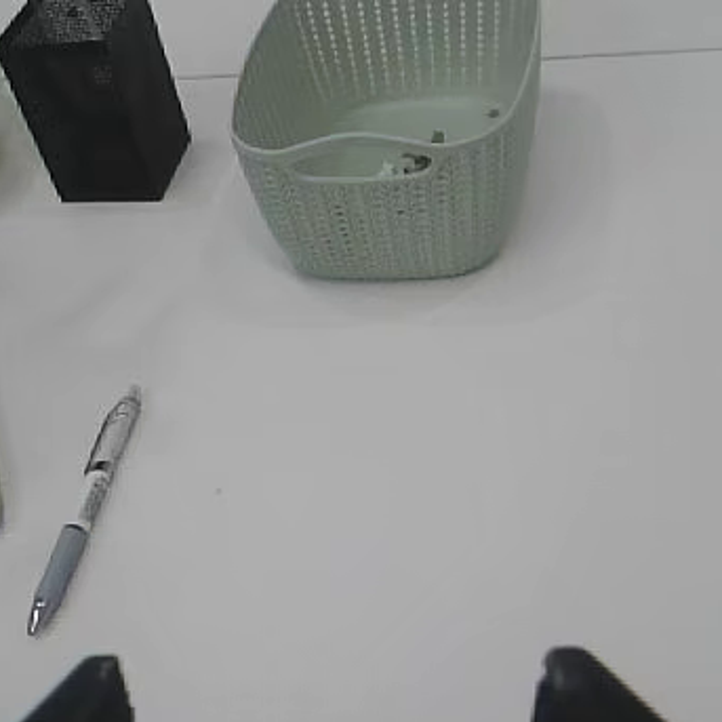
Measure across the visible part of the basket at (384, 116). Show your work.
Real size ≈ 15.2 cm
Edges: (234, 139), (529, 139)
Size in pixels = 529 − 234 = 295 px
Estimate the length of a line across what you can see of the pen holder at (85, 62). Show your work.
Real size ≈ 9.3 cm
Edges: (27, 121), (169, 75)
Size in pixels = √((169 − 27)² + (121 − 75)²) = 149 px
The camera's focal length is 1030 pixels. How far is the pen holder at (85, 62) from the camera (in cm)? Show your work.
Depth = focal length × real size / size in pixels = 1030 × 9.3 / 149 = 64.3 cm
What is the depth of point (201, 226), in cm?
63.9
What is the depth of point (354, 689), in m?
0.415
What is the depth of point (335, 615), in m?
0.439
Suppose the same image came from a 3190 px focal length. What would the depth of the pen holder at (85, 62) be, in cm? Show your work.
Depth = focal length × real size / size in pixels = 3190 × 9.3 / 149 = 199.1 cm
